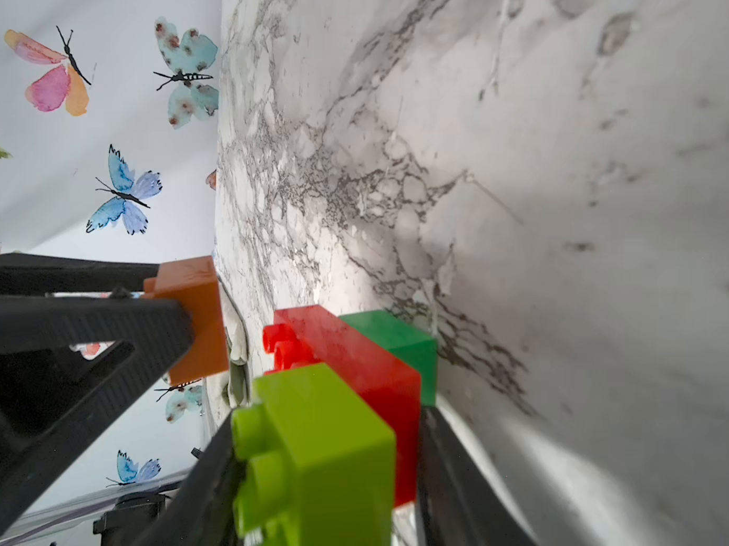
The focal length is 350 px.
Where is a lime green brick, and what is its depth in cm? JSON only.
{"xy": [317, 446], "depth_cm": 6.2}
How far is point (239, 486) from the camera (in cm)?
7.9
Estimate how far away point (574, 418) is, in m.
0.07
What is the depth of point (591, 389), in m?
0.07
